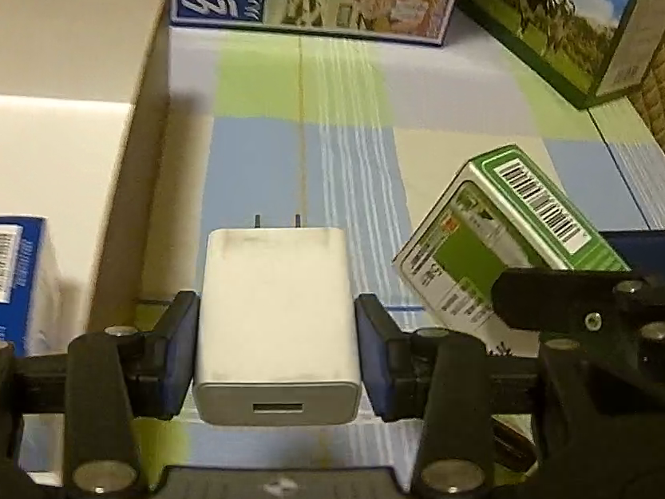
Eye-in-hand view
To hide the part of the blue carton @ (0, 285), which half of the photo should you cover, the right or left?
left

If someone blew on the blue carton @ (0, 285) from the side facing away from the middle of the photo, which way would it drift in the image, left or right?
right

